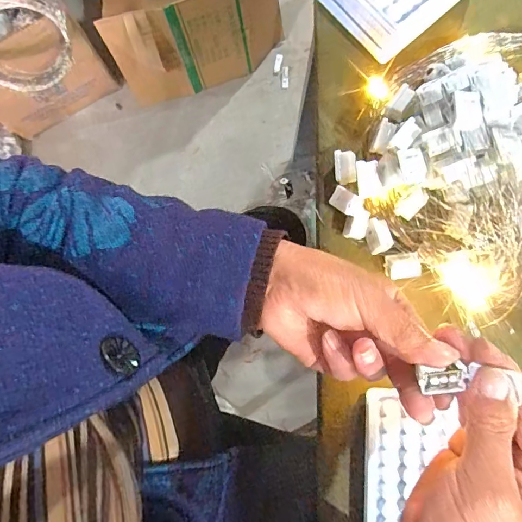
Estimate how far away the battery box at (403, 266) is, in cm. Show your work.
Endpoints: (384, 266), (421, 266)
Physical size: about 3.0 cm
Size in pixels = 421 - 384 = 37 px
Focal length: about 420 px
Distance = focal length * physical size / size in pixels = 420 * 3.0 / 37 = 34.1 cm
